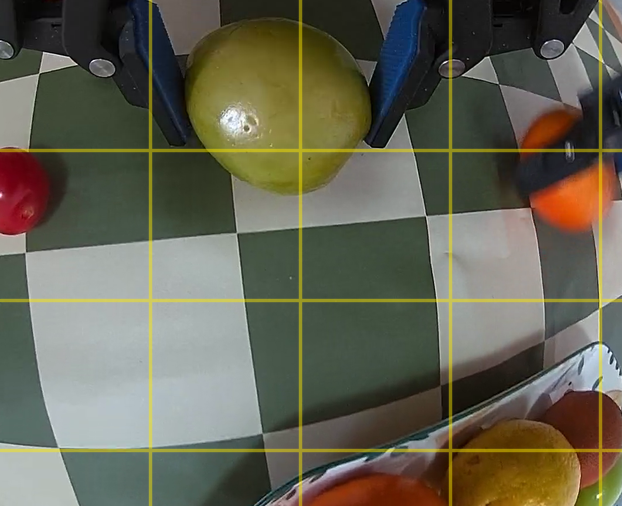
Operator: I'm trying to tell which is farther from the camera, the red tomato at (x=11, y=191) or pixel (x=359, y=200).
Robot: pixel (x=359, y=200)
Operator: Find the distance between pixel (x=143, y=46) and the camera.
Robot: about 6.6 cm
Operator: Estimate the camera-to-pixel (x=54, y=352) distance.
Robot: about 9.9 cm
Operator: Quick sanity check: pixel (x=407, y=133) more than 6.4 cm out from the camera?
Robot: yep
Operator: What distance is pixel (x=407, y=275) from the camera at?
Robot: about 14.3 cm
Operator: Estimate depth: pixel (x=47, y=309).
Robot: about 10.0 cm
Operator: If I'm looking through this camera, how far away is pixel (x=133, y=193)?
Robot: about 11.3 cm
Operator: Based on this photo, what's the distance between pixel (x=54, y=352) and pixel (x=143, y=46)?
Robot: about 10.3 cm
